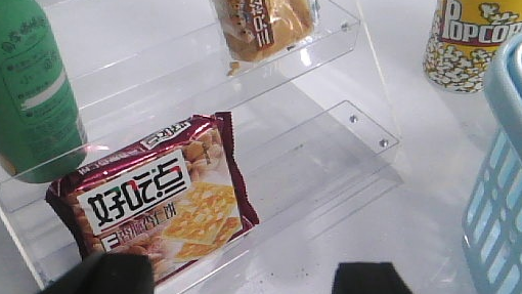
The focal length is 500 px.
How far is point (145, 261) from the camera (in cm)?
11.2
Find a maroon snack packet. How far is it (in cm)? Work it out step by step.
Pixel: (165, 199)
Endpoints: (77, 244), (237, 169)
Span in the image = sqrt((237 - 77)^2 + (244 - 169)^2) = 177 px
Real span ≈ 13.5 cm
Distance from the camera = focal length * real span / span in the image = 500 * 13.5 / 177 = 38.1 cm
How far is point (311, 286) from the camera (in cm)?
43.2
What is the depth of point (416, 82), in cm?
60.7
